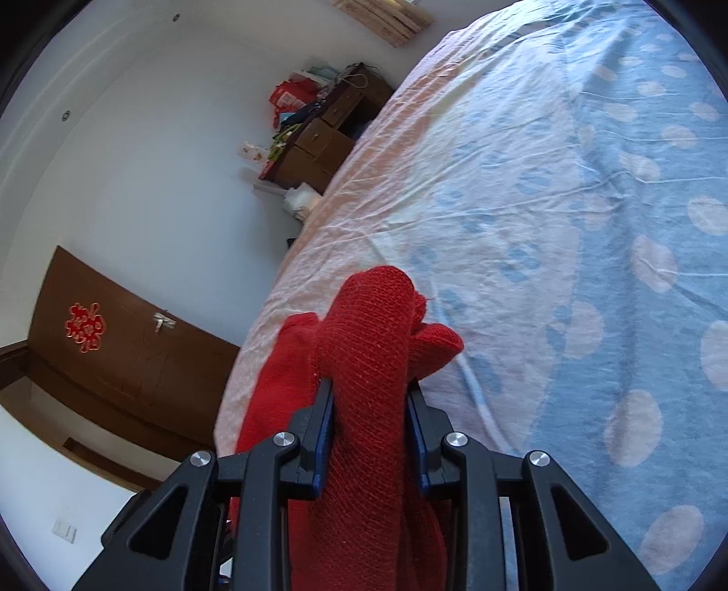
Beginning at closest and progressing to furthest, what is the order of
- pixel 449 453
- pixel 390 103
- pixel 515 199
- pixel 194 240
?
1. pixel 449 453
2. pixel 515 199
3. pixel 390 103
4. pixel 194 240

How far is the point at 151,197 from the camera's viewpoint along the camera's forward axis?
1.356 meters

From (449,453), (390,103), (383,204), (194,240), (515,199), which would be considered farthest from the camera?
(194,240)

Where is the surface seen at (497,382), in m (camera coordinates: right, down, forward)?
(0.060, 0.032, 0.116)

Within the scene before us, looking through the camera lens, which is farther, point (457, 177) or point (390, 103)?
point (390, 103)

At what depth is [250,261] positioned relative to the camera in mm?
1805

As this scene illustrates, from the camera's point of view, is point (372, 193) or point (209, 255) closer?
point (372, 193)

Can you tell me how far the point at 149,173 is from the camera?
132.0 centimetres

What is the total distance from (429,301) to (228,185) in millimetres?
2002

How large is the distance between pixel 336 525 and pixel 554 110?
293 mm

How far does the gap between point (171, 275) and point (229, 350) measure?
651 mm

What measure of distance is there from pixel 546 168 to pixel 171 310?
1.964 metres

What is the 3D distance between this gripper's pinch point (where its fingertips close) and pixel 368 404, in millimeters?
39

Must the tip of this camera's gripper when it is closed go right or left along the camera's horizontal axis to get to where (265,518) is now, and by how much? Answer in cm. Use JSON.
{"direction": "left", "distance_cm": 2.4}

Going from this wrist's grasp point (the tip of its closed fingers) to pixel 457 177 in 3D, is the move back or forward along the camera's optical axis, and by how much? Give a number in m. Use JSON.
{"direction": "forward", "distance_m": 0.083}

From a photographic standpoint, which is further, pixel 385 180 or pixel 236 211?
pixel 236 211

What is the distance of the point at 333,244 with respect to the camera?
0.348 meters

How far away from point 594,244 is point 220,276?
76.70 inches

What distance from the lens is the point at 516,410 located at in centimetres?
10.2

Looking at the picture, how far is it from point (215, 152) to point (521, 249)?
2.168 m

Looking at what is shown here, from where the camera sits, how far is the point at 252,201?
176.7 cm

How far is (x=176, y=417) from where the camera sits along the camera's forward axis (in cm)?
152.9

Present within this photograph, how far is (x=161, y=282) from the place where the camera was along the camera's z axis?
1.467 m

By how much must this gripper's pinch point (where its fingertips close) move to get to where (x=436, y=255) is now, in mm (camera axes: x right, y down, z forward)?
(49, -77, 62)

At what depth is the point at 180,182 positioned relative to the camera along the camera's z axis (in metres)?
1.462

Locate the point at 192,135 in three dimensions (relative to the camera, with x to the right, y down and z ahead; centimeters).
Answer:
(-127.5, -130.8, 144.5)

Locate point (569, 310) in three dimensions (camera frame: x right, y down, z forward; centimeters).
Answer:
(8.9, -0.1, 9.9)
